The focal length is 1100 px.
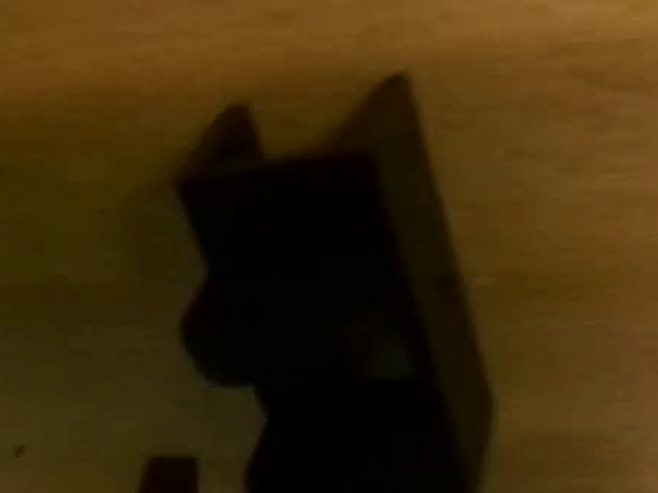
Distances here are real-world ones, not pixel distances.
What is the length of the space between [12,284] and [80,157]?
1.52 inches

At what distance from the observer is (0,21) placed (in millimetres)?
204

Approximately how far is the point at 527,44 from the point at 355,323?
2.15 inches

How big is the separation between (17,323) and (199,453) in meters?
0.051

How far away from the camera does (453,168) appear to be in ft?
0.652

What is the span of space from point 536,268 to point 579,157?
23mm

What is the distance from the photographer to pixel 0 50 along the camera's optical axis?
208mm

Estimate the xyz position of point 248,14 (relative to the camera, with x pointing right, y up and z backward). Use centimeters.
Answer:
(-1.4, 4.0, -19.2)

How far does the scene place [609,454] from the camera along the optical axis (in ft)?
0.727

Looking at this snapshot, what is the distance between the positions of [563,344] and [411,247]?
4.4cm

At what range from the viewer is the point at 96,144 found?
0.700 ft

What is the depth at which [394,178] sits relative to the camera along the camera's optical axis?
183mm

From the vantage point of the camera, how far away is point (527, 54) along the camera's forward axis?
7.29 inches

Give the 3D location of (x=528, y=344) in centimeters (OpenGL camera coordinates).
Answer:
(3.9, -1.9, -21.4)

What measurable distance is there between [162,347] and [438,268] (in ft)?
0.228

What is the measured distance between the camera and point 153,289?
0.228 m

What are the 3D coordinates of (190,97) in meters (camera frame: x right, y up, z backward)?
(-0.026, 0.027, -0.204)

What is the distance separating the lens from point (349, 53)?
19.2 cm
